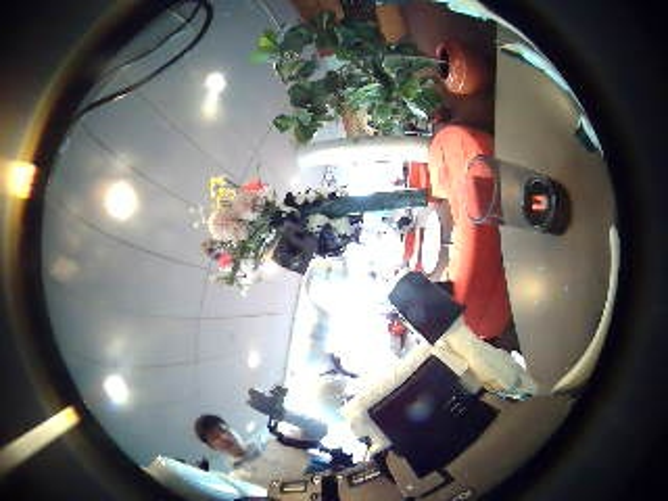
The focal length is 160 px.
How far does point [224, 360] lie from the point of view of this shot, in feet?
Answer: 5.2 ft.
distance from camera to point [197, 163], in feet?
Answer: 4.3 ft.
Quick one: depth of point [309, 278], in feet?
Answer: 1.7 ft.
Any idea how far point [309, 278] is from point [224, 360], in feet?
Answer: 7.4 ft.
